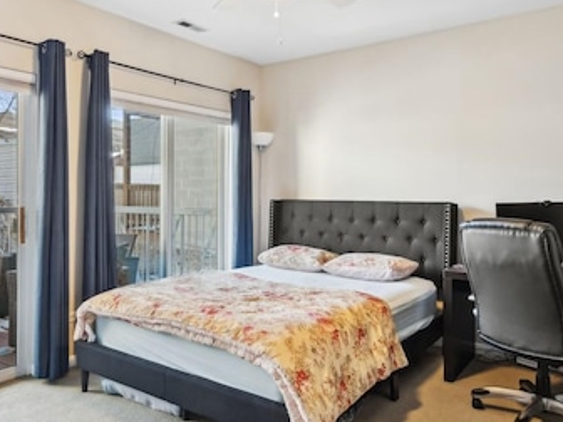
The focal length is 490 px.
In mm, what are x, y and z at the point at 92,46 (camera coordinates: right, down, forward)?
(-1386, -1207, 3523)

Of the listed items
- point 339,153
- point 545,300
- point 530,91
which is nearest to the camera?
point 545,300

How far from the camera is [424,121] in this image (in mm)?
4219

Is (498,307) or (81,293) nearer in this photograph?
(498,307)

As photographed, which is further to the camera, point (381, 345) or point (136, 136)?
point (136, 136)

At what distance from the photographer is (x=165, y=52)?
4.12 metres

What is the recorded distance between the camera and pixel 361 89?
14.9ft

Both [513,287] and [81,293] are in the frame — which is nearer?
[513,287]

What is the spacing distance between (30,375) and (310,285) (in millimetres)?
2004

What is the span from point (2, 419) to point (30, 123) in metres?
1.86

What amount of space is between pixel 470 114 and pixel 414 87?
20.6 inches

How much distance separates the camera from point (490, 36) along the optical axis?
12.9 feet

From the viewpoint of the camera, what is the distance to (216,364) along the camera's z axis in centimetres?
233

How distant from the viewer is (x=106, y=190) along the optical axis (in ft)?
11.4

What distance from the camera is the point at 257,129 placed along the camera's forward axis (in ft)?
17.1

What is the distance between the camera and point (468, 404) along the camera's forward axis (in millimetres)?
2989

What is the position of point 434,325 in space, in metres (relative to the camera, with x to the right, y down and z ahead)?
(1.10, 0.84, 3.68)

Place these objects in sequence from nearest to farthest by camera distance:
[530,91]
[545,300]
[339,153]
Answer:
[545,300] < [530,91] < [339,153]

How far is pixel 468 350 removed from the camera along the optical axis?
11.7 feet

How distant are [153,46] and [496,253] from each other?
9.89ft

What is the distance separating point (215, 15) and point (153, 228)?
74.2 inches

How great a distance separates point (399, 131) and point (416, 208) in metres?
0.70

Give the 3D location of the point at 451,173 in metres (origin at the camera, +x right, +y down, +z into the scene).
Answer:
(1.36, -0.30, 4.10)
